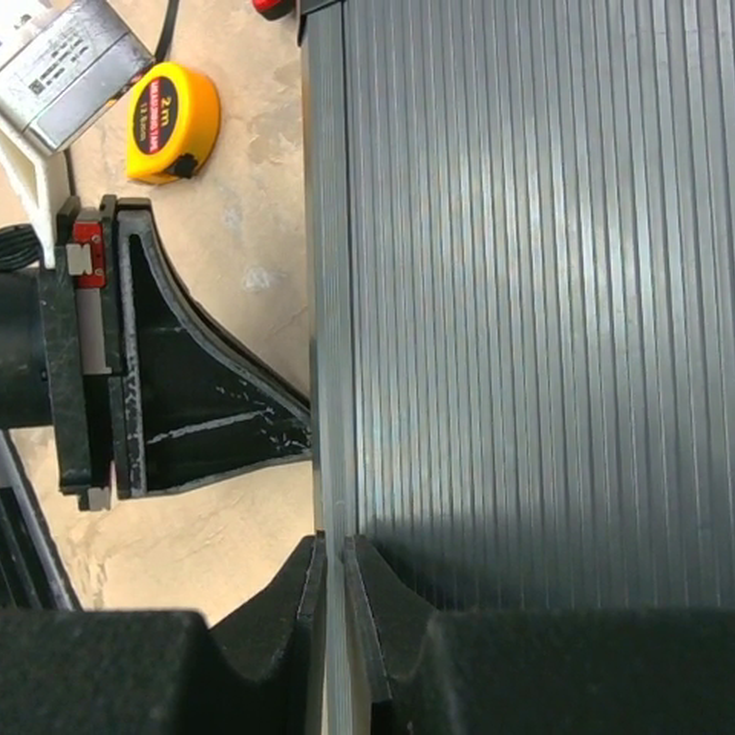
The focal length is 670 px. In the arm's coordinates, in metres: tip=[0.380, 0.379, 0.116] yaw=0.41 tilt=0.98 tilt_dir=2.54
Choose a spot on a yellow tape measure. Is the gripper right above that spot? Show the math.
Yellow tape measure: pixel (175, 95)
Going straight down, the gripper lands at: (350, 535)
Offset right in the image ~ -0.174 m
Offset up in the image ~ 0.185 m
Image right, in the arm's axes = (cos(yaw), sin(yaw)) = (cos(0.41), sin(0.41)) = (0.917, 0.399)
Image up, in the arm's axes = (-sin(yaw), cos(yaw)) = (-0.399, 0.917)
Move = offset right * image right + offset up * image up = -0.174 * (0.917, 0.399) + 0.185 * (-0.399, 0.917) = (-0.233, 0.100) m
Goal = tip + move = (0.380, 0.379) + (-0.233, 0.100) = (0.147, 0.479) m
Distance to move = sqrt((-0.233)**2 + 0.100**2) = 0.254 m
Lined up (within 0.02 m)? 0.254 >= 0.02, so no
